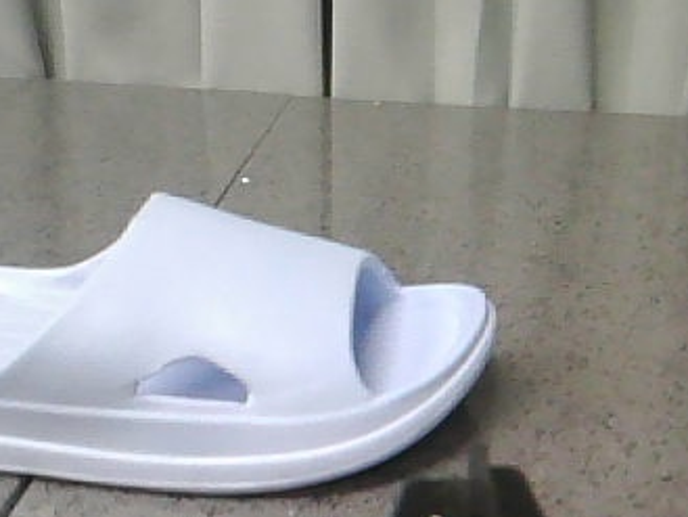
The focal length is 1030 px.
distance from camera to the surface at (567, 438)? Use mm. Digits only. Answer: 325
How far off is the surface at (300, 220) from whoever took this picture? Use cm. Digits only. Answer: 51.1
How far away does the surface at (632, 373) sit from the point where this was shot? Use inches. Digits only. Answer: 14.4
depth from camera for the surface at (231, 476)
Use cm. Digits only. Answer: 29.4
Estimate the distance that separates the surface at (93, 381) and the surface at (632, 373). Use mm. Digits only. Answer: 187
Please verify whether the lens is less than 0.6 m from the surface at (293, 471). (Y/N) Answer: Y
